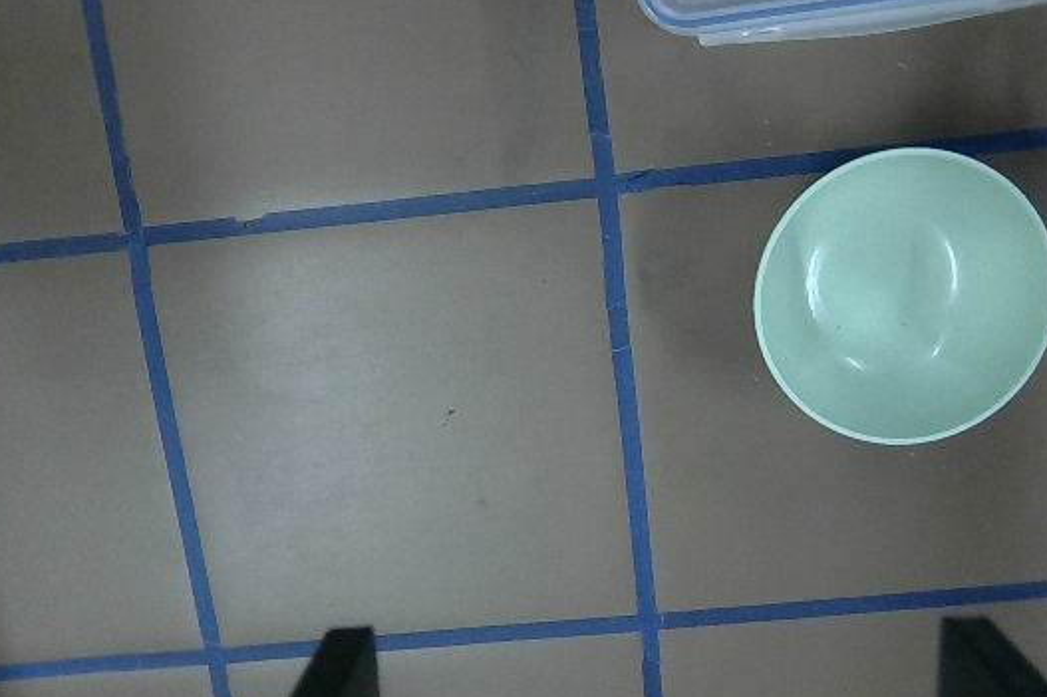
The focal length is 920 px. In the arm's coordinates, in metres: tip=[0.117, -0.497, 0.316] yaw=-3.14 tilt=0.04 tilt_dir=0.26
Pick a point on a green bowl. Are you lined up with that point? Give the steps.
Green bowl: pixel (904, 304)
Going straight down, the gripper lands at: (634, 345)
Error right in the image ≈ 0.136 m
Error up in the image ≈ 0.020 m
Image right, in the arm's axes = (cos(yaw), sin(yaw)) = (cos(-3.14), sin(-3.14)) = (-1.000, -0.002)
Image up, in the arm's axes = (-sin(yaw), cos(yaw)) = (0.002, -1.000)
Move = error right · image right + error up · image up = 0.136 · (-1.000, -0.002) + 0.020 · (0.002, -1.000) = (-0.136, -0.020) m
New position = tip + move = (0.117, -0.497) + (-0.136, -0.020) = (-0.019, -0.517) m
Length of the move = √((-0.136)² + (-0.020)²) = 0.137 m
Lined up (within 0.02 m)? 0.137 ≥ 0.02, so no
